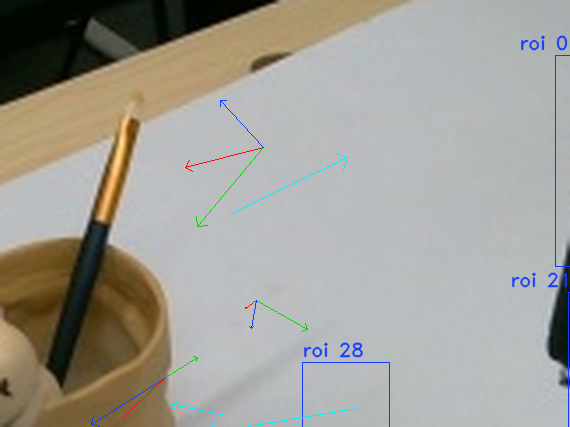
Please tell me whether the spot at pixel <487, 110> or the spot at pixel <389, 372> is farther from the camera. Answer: spot at pixel <487, 110>
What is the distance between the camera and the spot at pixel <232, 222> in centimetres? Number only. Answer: 37.5
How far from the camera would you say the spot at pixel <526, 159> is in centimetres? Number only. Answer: 43.7
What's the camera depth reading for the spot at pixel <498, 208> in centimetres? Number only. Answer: 40.2
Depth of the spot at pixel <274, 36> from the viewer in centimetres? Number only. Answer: 57.3
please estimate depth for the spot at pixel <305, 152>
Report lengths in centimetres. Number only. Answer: 42.5
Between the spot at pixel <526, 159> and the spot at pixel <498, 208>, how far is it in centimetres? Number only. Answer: 5.0
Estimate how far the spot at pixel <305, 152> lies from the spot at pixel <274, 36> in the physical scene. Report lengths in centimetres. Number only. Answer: 17.9
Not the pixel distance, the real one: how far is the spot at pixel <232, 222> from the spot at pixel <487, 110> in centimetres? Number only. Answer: 18.2
